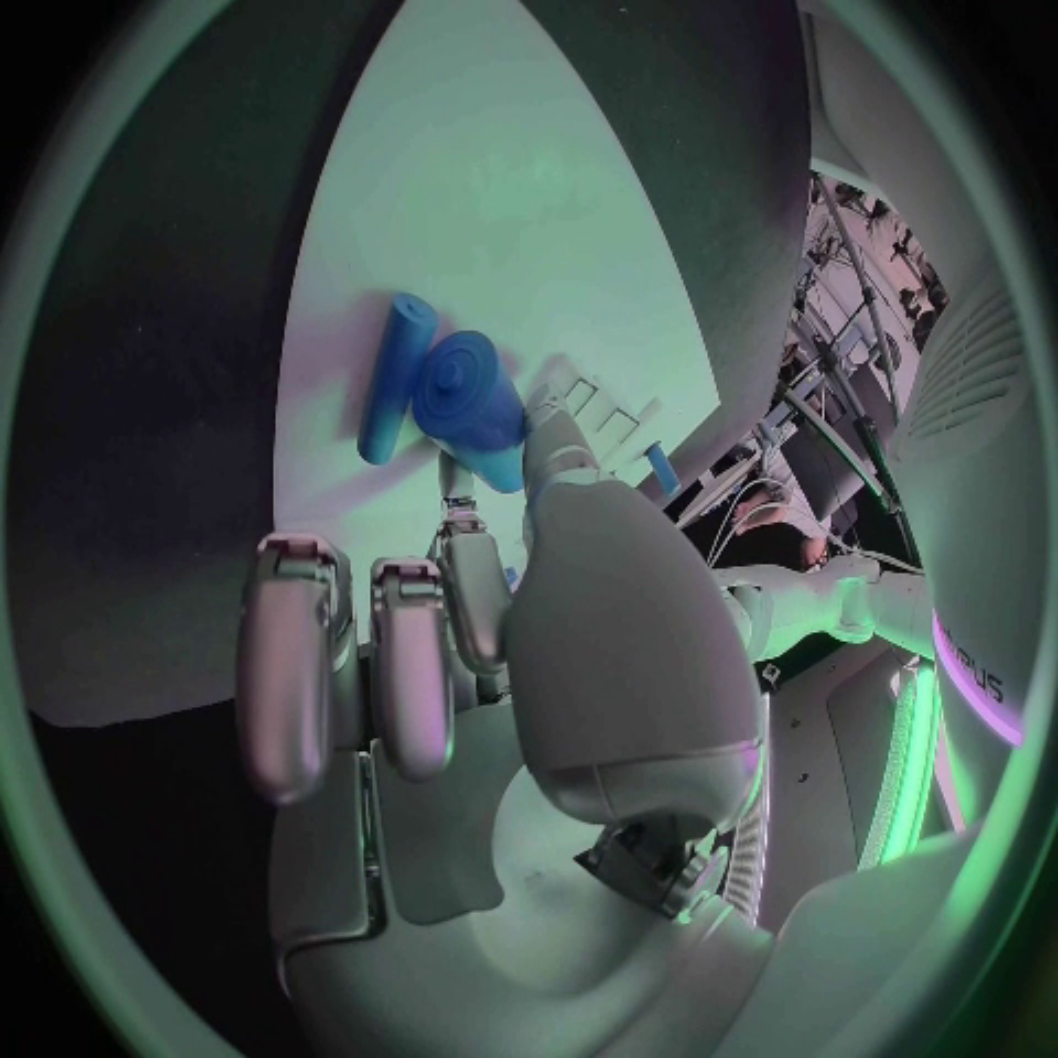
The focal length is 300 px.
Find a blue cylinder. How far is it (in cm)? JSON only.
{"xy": [408, 329], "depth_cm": 7.2}
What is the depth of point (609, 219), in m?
0.085
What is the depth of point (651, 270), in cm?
11.2
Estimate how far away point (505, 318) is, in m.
0.102
